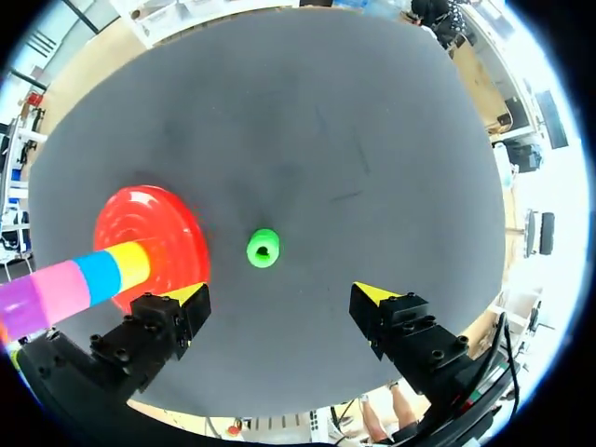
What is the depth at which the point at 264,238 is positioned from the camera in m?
0.156

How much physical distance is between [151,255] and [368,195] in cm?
24.9

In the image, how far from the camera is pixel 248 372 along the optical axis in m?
0.206

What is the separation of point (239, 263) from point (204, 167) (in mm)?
111

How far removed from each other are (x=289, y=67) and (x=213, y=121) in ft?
0.392

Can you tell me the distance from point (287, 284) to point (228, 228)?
87 mm

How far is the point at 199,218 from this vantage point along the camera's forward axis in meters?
0.197

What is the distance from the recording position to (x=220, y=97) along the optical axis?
19.5cm

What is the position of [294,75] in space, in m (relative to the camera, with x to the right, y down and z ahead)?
(0.010, -0.177, 0.200)

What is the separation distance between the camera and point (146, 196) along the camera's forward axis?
17.2 centimetres

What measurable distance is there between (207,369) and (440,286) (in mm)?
369

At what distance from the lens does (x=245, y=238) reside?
0.201m

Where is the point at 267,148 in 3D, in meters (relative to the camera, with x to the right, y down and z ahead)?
(-0.020, -0.073, 0.201)

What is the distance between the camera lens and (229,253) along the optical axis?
0.200 m

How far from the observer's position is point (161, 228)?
174mm

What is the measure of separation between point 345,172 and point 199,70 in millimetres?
235

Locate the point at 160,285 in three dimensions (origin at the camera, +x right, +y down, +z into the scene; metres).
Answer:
(-0.137, 0.074, 0.173)

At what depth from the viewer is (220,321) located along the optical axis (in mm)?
201
